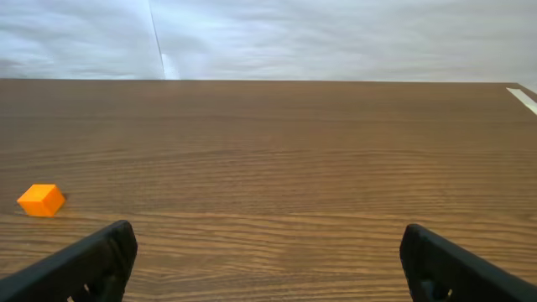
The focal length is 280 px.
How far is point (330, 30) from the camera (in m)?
0.55
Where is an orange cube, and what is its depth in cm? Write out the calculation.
Position in the image: (42, 200)
Edge pixels: (28, 214), (57, 186)
Span in the image = √((57 - 28)² + (214 - 186)²) = 40 px
Physical span ≈ 4.3 cm
Depth = focal length × physical span / span in the image = 280 × 4.3 / 40 = 30.1 cm
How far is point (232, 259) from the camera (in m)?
0.27
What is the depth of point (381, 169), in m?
0.38
